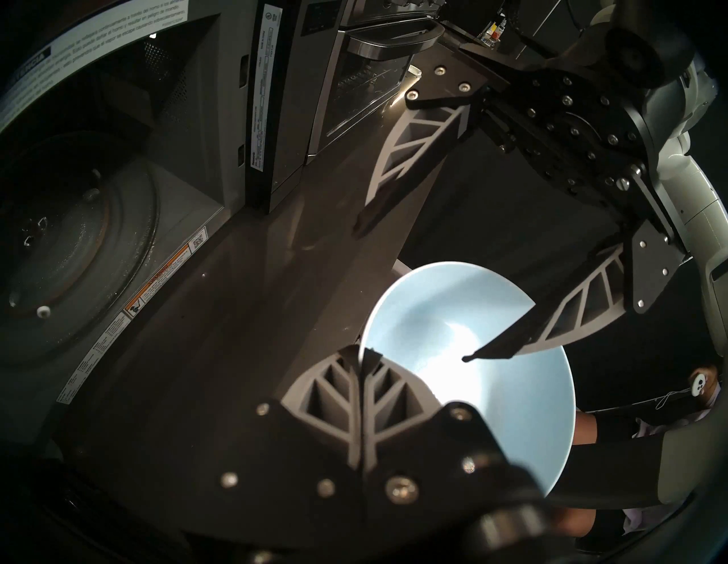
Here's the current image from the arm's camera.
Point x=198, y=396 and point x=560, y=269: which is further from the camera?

point x=560, y=269

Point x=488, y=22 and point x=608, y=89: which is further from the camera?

point x=488, y=22

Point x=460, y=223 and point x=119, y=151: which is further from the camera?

point x=460, y=223

